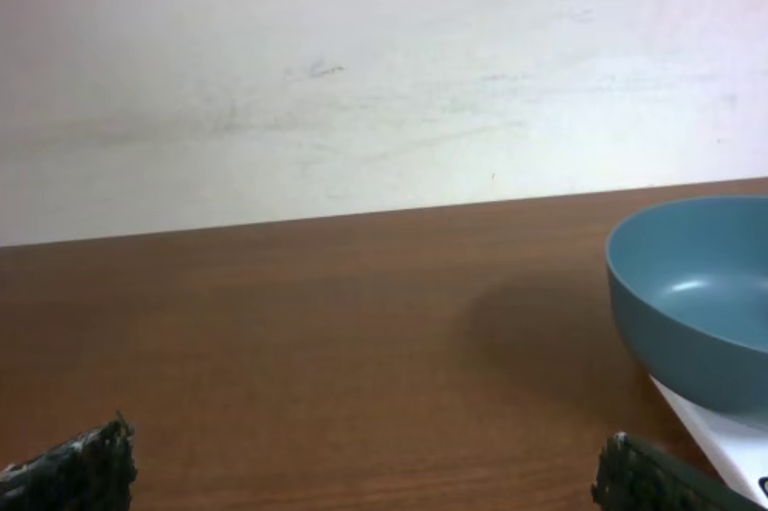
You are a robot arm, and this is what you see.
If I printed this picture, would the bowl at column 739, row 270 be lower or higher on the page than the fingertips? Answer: higher
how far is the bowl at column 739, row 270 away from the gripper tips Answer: 0.350m
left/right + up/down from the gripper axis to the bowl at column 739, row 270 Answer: right 0.248m, down 0.071m
